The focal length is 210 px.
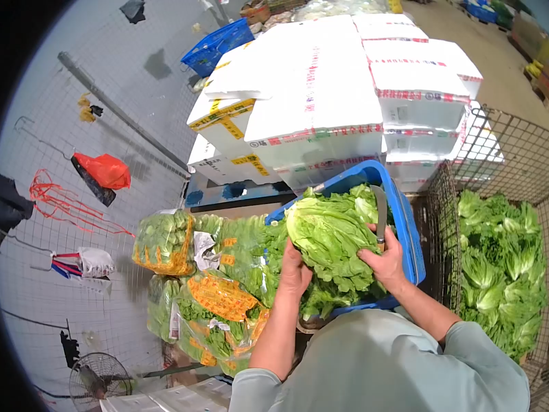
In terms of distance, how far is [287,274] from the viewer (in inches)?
15.33

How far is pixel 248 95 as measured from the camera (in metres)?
0.792

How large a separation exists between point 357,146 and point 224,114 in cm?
62.5

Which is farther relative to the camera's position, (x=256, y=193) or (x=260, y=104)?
(x=256, y=193)

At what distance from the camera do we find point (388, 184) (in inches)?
22.59

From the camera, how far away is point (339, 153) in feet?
2.345

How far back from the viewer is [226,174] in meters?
1.734

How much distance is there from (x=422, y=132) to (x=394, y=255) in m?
0.654

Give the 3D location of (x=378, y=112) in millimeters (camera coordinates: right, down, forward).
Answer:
(305, -297, 547)

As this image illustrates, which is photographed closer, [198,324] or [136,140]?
[198,324]

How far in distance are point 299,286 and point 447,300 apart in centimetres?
77.7

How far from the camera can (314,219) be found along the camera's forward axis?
1.258 ft

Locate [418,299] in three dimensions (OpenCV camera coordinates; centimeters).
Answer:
(27.2, 18.1, 30.6)

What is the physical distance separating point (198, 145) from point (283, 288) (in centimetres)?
144.7

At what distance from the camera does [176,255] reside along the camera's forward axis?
3.857 ft

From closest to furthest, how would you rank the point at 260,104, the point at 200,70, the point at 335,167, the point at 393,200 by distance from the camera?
the point at 393,200 → the point at 260,104 → the point at 335,167 → the point at 200,70

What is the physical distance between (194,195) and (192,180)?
17.6 cm

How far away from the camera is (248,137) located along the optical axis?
0.714 metres

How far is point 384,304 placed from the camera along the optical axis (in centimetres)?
50.7

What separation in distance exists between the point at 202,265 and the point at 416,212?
1505 mm

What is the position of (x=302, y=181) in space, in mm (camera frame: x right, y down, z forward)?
(124, -113, 952)

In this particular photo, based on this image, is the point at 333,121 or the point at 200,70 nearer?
the point at 333,121

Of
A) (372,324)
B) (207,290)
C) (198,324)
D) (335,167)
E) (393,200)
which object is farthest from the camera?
(198,324)
